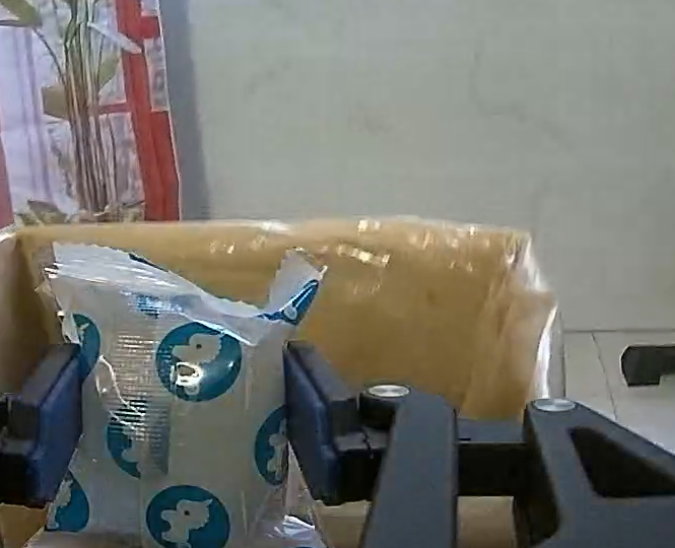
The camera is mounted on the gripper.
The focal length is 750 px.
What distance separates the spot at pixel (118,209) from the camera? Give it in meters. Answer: It's about 1.367 m away.
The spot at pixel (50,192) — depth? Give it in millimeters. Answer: Around 1242 mm.
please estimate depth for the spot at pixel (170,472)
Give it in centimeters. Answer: Roughly 12.0 cm.
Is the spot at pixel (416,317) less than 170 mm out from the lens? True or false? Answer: false
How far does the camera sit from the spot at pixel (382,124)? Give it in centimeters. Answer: 156.7 cm or so.
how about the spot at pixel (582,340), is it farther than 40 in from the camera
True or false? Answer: true
